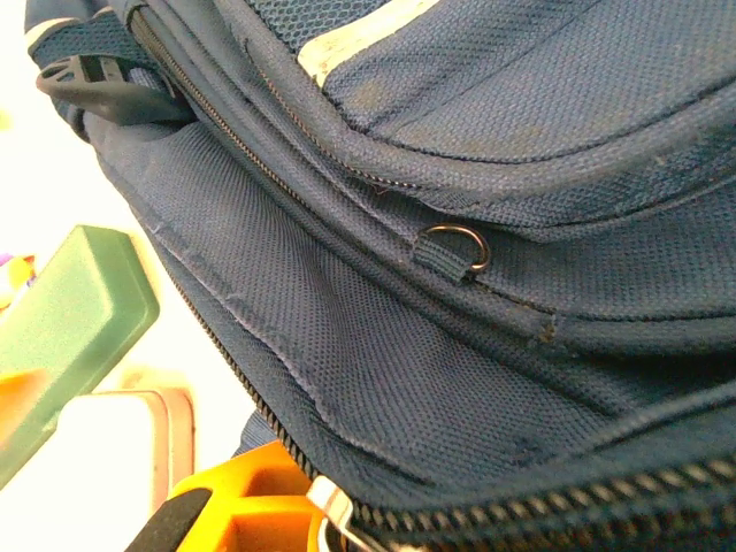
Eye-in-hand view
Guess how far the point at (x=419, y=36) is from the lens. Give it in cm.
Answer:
8 centimeters
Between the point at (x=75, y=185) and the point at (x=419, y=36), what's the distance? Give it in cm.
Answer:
31 centimeters
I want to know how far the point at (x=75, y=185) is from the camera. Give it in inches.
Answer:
12 inches
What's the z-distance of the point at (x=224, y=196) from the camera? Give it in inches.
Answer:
4 inches
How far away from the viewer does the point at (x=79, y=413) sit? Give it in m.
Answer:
0.23 meters
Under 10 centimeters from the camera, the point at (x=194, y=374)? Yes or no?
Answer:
no
